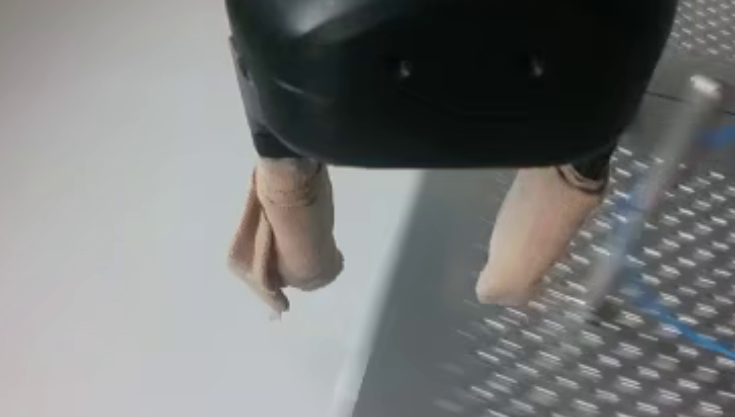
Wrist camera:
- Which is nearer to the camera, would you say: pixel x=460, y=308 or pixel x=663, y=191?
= pixel x=663, y=191
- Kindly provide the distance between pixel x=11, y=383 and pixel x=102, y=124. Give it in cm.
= 18.0
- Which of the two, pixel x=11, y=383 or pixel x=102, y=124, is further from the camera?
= pixel x=102, y=124
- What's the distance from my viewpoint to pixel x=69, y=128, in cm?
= 41.4
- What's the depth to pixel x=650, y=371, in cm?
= 31.8
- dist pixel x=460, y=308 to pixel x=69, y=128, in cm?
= 28.1
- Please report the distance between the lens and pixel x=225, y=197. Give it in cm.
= 38.2
